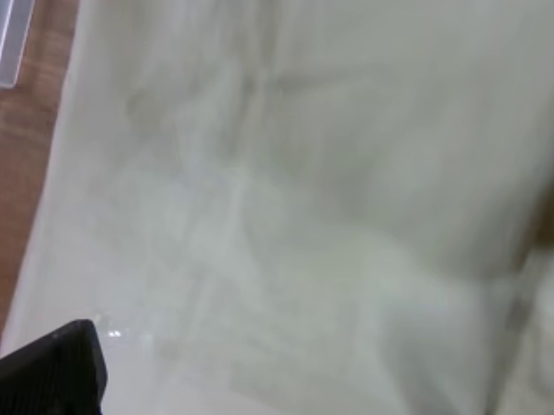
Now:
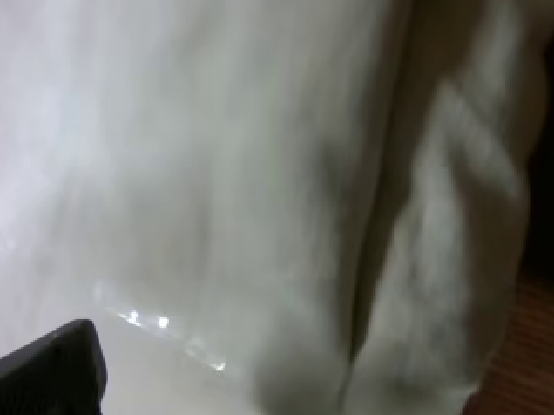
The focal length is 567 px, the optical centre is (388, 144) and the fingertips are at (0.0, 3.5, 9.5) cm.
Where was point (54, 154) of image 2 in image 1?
[182, 250]
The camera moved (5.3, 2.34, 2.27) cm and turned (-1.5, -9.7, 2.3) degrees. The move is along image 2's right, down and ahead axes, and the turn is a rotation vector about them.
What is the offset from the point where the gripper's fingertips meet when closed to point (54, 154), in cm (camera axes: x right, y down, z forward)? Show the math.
Match in image 1: (182, 250)
Lens distortion: small
Corrected for the turn = (182, 250) rotated by (1.5, 9.7, -2.3) degrees = (290, 236)
Parallax in x = 290 - 54 = 236 px
Pixels from centre = 290 - 388 = -98 px
Depth = (focal length × move right - pixels from centre × move ahead) / parallax = (567 × 5.3 - (-98) × 2.27) / 236 = (3005.1 - (-222.46)) / 236 = 3227.56 / 236 = 13.7 cm
Right of the camera = (x - centre x) × depth / focal length = (54 - 388) × 13.7 / 567 = -8.1 cm
Down from the camera = (y - centre y) × depth / focal length = (154 - 144) × 13.7 / 567 = 0.2 cm
Offset = (right, down, depth) - fingertips = (-8.1, 0.2, 13.7) - (0.0, 3.5, 9.5) = (-8.1, -3.3, 4.2) cm
If I closed now, would that point be between the fingertips? no
